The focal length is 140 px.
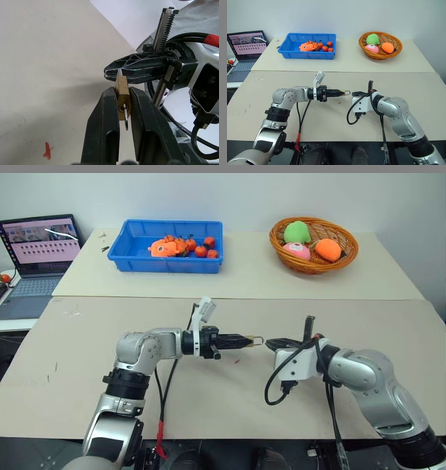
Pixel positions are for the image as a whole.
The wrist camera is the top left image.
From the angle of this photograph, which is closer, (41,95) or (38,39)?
(41,95)

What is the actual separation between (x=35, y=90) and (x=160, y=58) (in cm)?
14.5

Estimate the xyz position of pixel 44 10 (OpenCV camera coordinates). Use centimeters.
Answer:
(-13.1, -14.5, 26.7)

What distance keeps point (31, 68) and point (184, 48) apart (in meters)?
0.185

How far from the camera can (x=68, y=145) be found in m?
0.148

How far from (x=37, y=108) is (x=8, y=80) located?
42mm

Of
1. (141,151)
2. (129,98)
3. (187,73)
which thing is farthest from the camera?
(187,73)

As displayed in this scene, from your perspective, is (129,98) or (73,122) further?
(73,122)

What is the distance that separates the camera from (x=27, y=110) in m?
0.138

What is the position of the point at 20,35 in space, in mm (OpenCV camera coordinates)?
(-123, -66, 186)

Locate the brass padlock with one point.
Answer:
(123, 99)

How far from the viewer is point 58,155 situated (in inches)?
5.33

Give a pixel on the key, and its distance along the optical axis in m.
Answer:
(126, 115), 0.090 m

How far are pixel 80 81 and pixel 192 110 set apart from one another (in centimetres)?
16.4

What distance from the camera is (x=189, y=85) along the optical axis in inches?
6.13

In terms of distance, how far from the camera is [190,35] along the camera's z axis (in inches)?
6.07

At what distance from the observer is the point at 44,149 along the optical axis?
0.426ft

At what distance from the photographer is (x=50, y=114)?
0.154 meters

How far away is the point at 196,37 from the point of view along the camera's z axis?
151 millimetres
